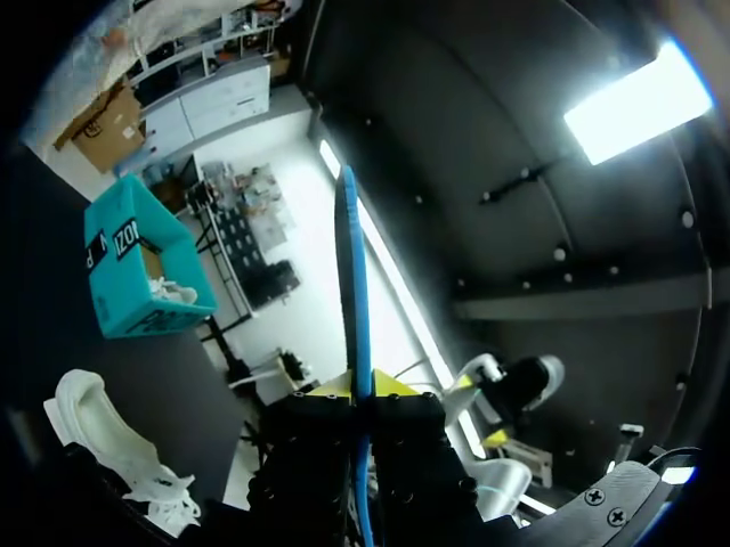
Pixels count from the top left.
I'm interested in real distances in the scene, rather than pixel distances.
Kindly provide the distance between the spot at pixel (464, 233) and the spot at pixel (210, 215). Roughly is fine. Answer: 3.0 m
Which is at a greater distance from the camera, the spot at pixel (431, 196) or the spot at pixel (210, 215)? Answer: The farther one is the spot at pixel (431, 196).
What is the distance between the spot at pixel (208, 177) and the spot at pixel (426, 311), measured point to point? Roughly is fine. Answer: Looks like 3.6 m.
Measure the spot at pixel (431, 196) to the spot at pixel (167, 327), straight line. Roughly is fine. Answer: Close to 3.1 m.
Is the spot at pixel (316, 313) nearer than 5.2 m to the camera or not? Answer: yes
